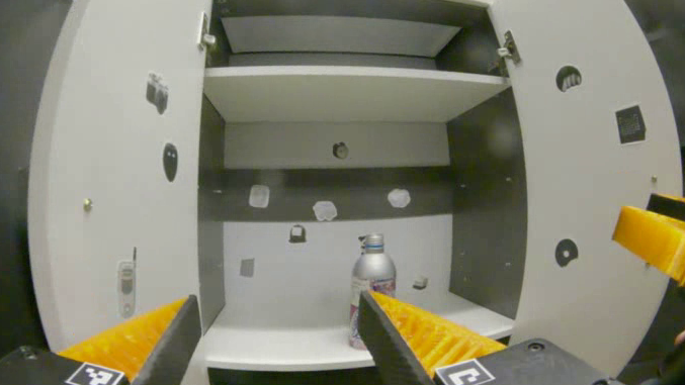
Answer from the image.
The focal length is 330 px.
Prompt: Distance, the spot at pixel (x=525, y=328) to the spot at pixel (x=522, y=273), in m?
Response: About 0.102 m.

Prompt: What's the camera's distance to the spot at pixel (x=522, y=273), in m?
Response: About 0.437 m.

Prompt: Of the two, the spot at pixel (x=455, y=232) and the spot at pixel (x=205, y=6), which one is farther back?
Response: The spot at pixel (x=455, y=232).

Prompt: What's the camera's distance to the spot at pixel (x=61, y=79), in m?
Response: About 0.099 m.

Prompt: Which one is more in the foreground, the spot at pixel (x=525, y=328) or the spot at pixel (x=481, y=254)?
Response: The spot at pixel (x=525, y=328).

